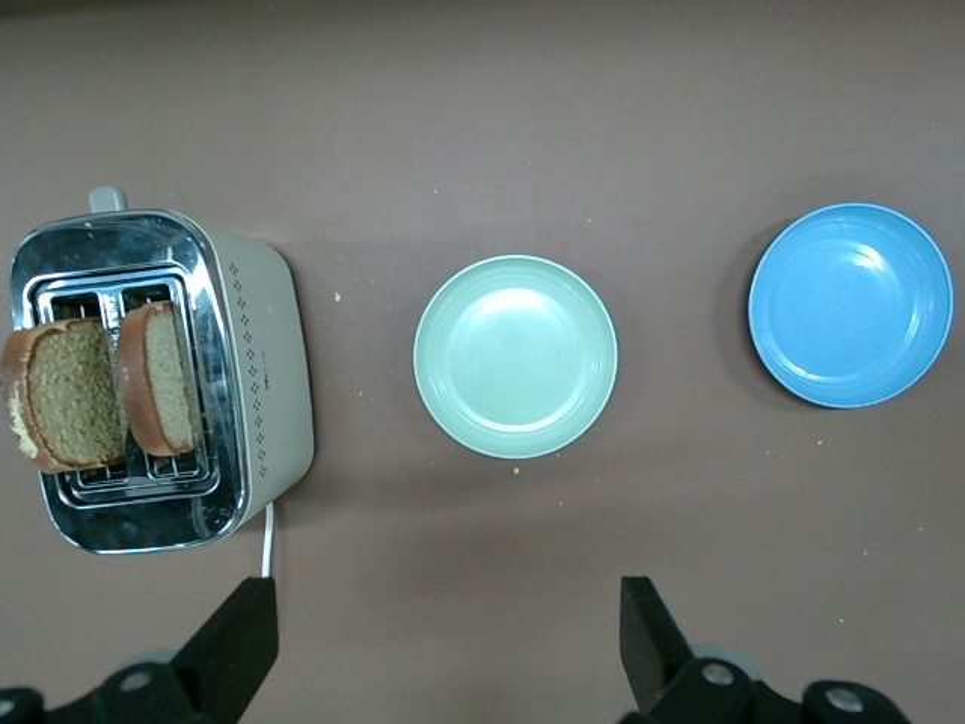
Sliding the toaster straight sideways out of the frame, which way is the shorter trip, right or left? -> Left
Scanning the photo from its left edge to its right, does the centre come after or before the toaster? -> After
